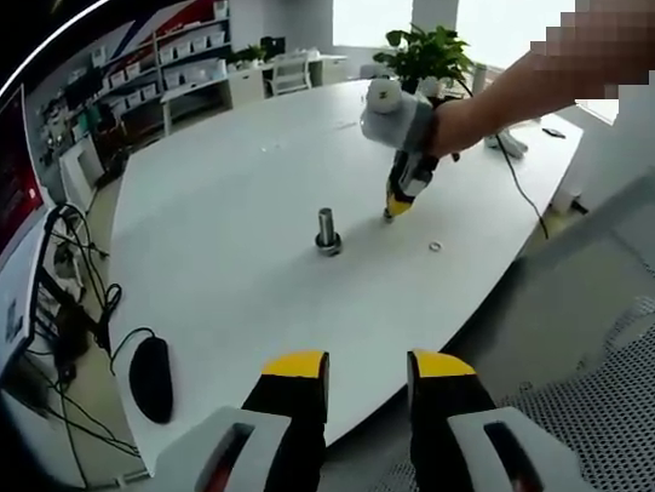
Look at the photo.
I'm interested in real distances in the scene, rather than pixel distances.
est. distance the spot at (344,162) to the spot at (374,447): 51.6 cm
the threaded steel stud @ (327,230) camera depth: 33.9 cm
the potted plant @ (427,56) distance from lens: 72.6 cm
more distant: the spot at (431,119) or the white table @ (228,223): the white table @ (228,223)
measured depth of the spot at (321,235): 34.9 cm
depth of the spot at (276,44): 352.6 cm
